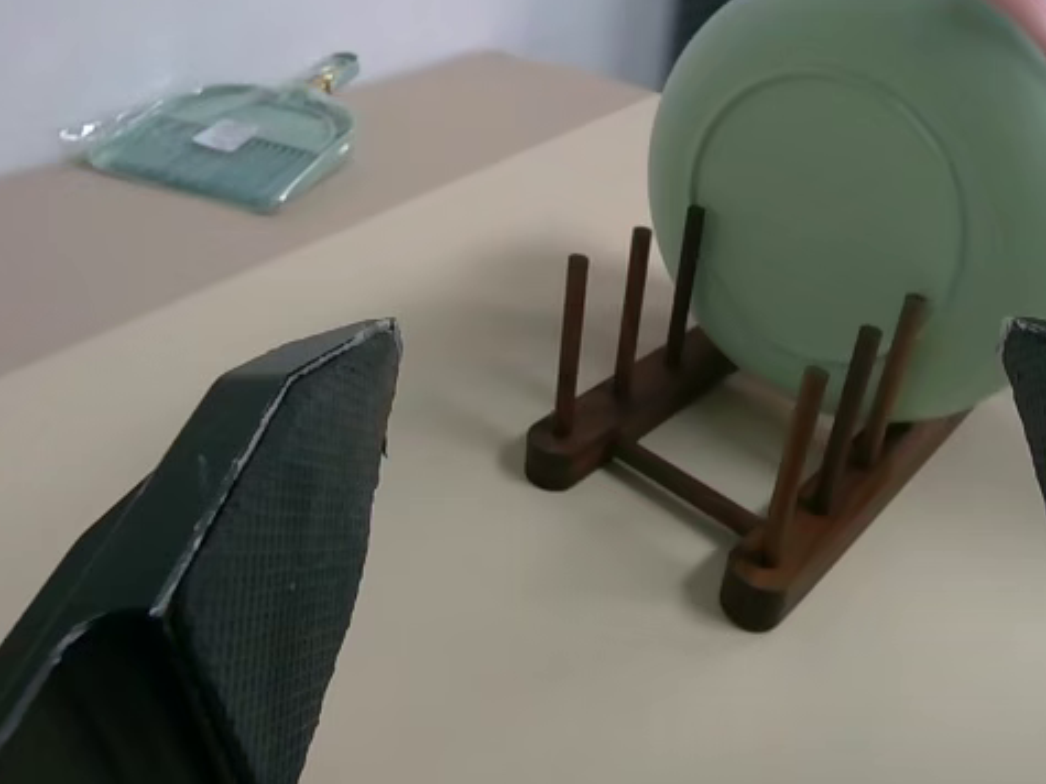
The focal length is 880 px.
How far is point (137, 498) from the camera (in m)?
0.064
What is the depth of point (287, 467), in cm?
7.2
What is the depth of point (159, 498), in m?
0.063
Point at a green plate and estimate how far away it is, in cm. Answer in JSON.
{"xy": [873, 137], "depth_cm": 31.0}
